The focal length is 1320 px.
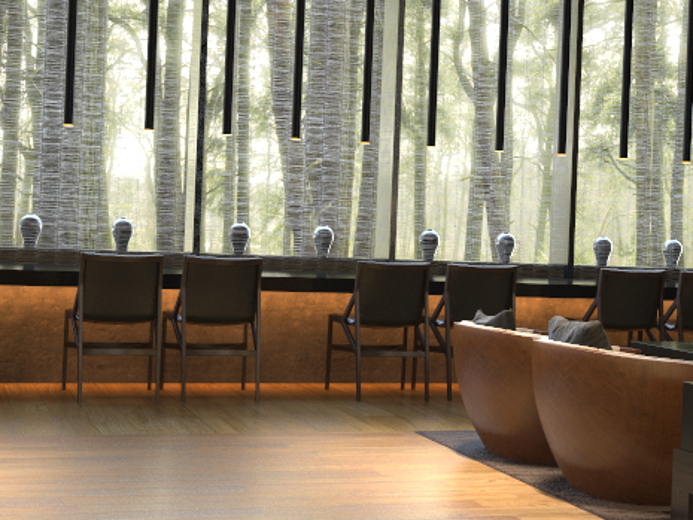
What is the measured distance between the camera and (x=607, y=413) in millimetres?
4945

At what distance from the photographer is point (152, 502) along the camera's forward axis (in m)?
4.78

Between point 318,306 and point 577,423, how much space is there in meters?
3.71

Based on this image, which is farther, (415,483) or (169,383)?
(169,383)

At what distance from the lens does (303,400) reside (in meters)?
7.74

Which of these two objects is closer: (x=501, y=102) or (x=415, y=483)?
(x=415, y=483)

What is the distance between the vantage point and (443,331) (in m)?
8.83

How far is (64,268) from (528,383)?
345 centimetres

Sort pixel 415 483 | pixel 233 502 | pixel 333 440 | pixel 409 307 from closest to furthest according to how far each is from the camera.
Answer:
pixel 233 502 → pixel 415 483 → pixel 333 440 → pixel 409 307

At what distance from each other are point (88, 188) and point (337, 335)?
561 inches

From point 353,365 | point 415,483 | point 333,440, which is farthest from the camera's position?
point 353,365

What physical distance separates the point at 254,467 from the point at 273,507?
785 millimetres

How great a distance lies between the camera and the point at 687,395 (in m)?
4.61

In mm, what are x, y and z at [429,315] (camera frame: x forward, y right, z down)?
(8445, 535, 353)

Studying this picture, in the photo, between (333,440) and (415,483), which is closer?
(415,483)

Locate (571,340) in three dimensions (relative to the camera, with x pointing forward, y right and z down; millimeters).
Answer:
(5105, 872, 312)

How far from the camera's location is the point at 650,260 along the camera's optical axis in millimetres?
25301

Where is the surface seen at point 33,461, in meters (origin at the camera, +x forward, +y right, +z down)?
(5.50, -1.30, 0.83)

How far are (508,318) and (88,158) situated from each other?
1712cm

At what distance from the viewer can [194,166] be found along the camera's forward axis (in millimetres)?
9561

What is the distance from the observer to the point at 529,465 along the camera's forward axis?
580 cm

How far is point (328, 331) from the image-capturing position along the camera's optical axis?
27.1 ft

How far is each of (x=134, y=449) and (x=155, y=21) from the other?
10.8ft
